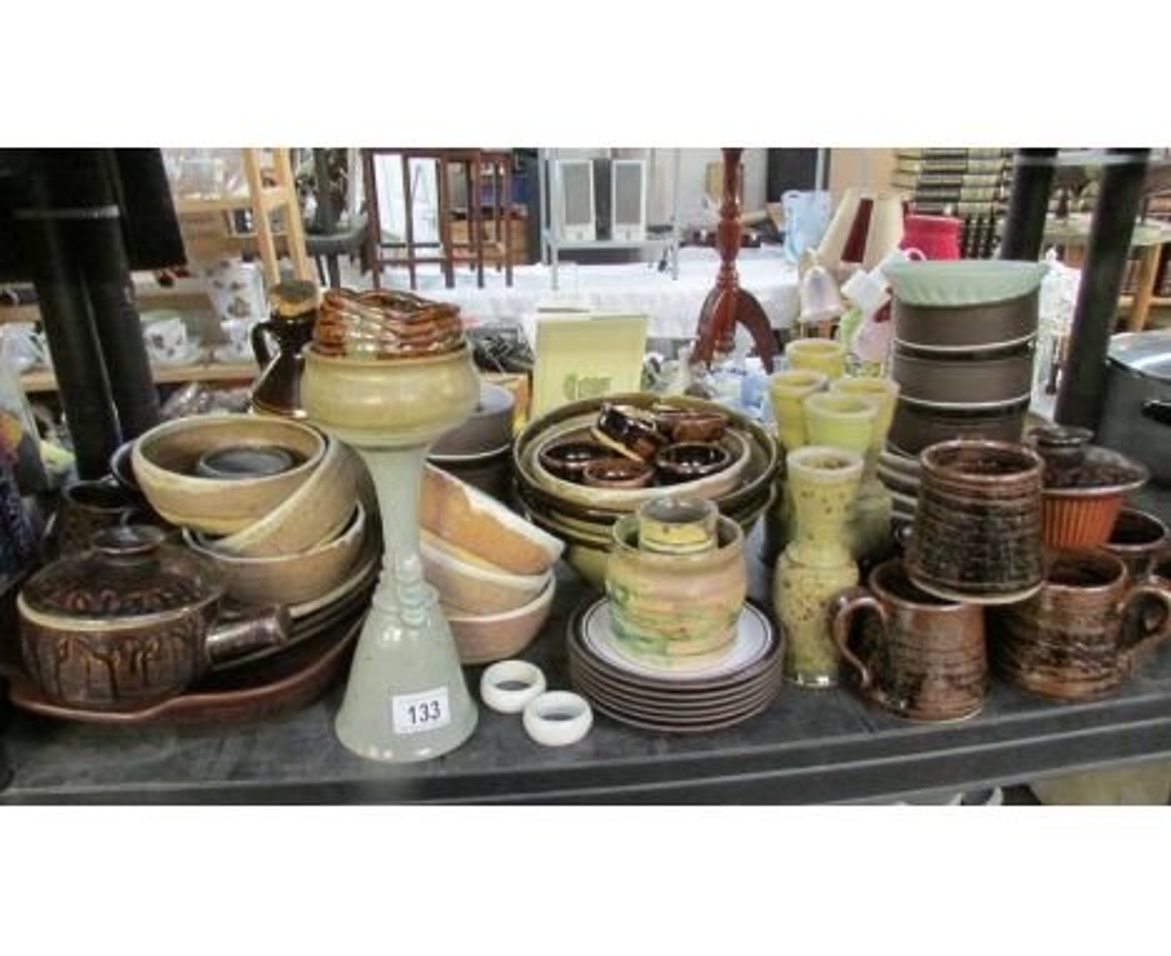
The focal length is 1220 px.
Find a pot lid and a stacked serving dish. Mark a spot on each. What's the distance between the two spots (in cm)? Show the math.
Pot lid: pixel (123, 579), depth ≈ 86.5 cm
Stacked serving dish: pixel (614, 504), depth ≈ 100.2 cm
Offset in the image plane ≈ 35.5 cm
Depth offset = 100.2 − 86.5 = 13.7 cm
Straight-line distance = √(offset in the image plane² + depth offset²) = √(35.5² + 13.7²) = 38.1 cm
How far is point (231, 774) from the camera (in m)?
0.893
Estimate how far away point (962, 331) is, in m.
1.072
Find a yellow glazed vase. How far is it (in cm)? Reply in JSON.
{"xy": [816, 559], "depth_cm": 96.7}
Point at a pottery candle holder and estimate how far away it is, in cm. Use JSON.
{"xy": [406, 606], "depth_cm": 90.9}
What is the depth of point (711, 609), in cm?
89.5
